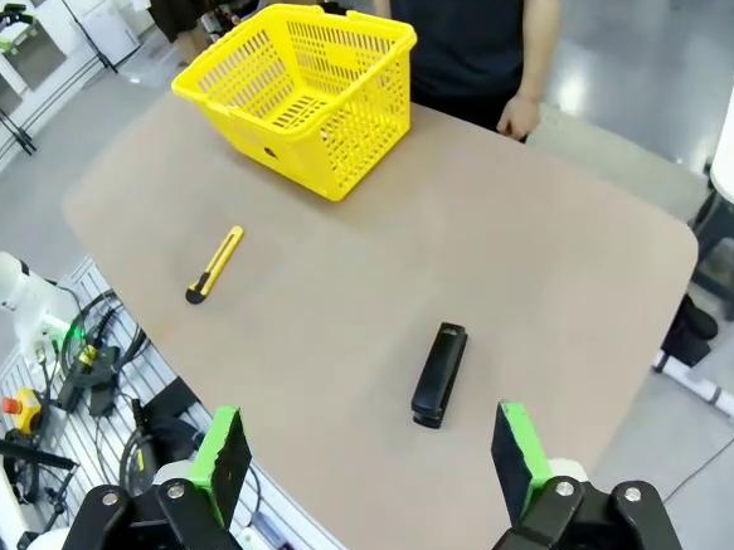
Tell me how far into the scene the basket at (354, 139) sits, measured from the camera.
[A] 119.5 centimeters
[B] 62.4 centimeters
B
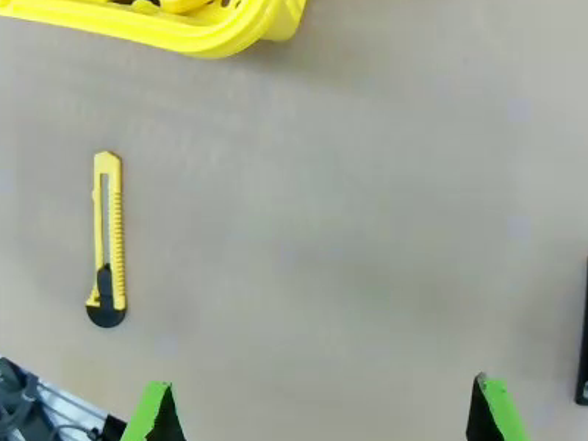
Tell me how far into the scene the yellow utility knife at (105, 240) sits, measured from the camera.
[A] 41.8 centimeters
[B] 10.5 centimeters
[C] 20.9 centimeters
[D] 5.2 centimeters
A
